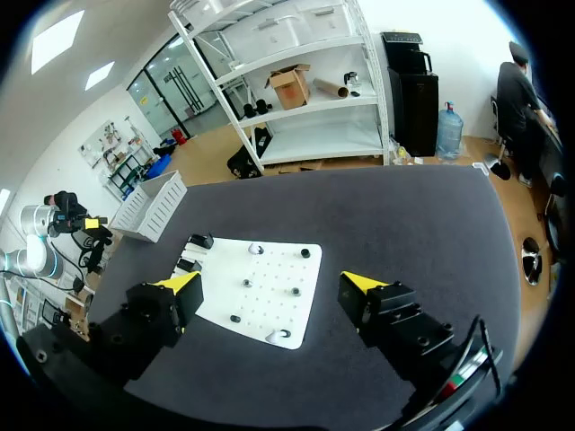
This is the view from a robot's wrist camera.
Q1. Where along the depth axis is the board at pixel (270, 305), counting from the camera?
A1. 9.7 inches.

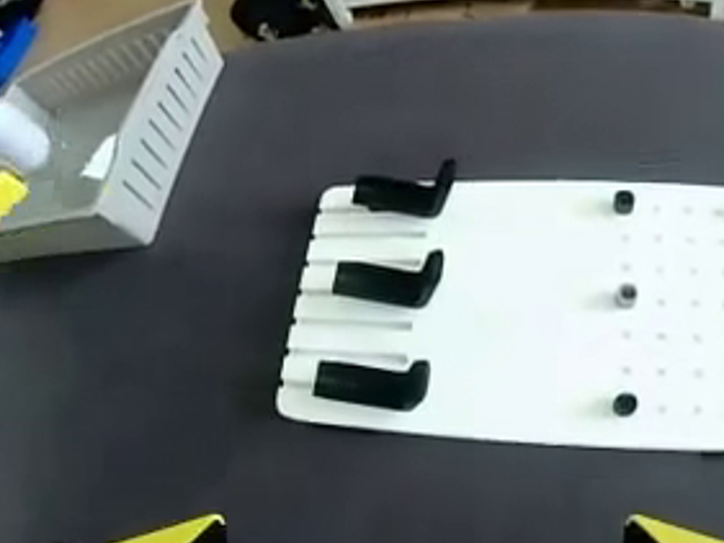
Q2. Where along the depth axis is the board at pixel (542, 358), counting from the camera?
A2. 10.8 inches.

